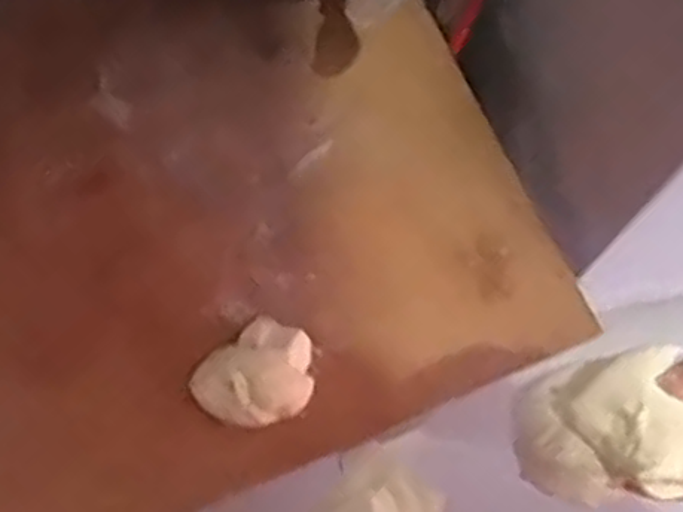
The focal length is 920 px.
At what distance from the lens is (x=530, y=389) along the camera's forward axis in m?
0.555

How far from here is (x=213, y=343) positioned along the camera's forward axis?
2.843 feet

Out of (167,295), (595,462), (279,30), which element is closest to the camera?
(595,462)

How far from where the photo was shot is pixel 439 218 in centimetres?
91.9

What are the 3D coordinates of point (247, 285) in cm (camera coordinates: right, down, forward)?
(-9.1, 2.8, 89.4)

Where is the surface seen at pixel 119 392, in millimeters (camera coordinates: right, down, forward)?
(-201, 123, 835)

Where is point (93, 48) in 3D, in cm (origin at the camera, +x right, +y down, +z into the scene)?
(-26.2, -21.9, 97.2)

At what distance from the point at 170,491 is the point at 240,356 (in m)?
0.134

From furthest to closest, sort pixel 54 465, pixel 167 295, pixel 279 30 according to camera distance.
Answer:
pixel 279 30 → pixel 167 295 → pixel 54 465

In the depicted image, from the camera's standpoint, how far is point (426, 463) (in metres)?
1.074

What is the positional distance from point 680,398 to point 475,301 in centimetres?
38.9

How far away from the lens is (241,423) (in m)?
0.813

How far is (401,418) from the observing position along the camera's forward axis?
32.59 inches

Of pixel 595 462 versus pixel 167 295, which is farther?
pixel 167 295

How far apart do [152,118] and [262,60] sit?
0.132 meters

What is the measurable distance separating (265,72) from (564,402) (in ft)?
1.891

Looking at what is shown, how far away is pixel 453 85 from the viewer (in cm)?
94.3

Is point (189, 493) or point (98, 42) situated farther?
point (98, 42)

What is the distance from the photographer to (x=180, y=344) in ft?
2.831

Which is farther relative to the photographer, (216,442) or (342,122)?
(342,122)

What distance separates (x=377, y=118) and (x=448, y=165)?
9.2 cm

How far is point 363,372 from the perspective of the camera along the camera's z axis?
839 millimetres

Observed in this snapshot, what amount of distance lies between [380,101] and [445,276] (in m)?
0.200
